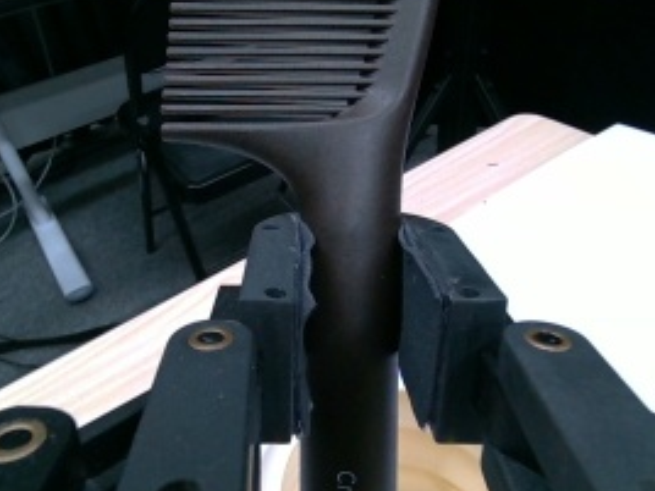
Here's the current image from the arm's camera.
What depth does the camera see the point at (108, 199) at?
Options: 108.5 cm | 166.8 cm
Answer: 166.8 cm
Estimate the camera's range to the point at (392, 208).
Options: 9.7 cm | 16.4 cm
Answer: 9.7 cm
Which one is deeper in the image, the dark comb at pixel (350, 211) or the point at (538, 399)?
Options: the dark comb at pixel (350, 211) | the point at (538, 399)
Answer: the dark comb at pixel (350, 211)
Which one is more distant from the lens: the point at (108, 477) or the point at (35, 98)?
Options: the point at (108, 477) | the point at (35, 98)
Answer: the point at (35, 98)
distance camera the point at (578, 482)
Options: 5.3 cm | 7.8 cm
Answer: 5.3 cm
